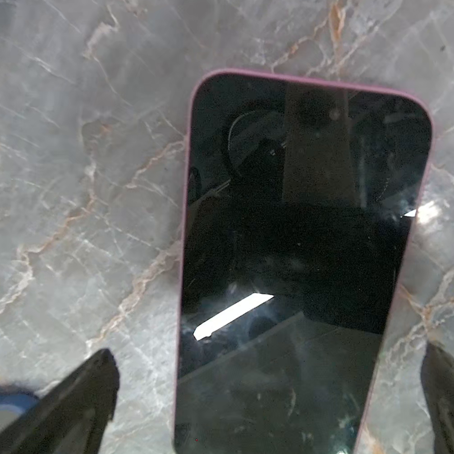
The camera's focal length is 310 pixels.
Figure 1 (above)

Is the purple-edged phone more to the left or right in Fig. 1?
right
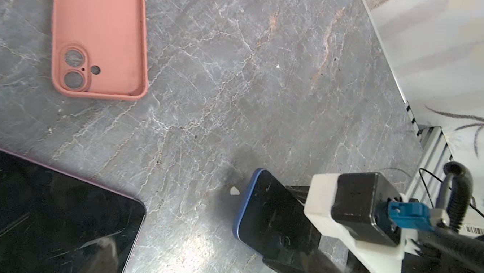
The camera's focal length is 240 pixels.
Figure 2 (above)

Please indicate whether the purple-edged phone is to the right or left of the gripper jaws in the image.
left
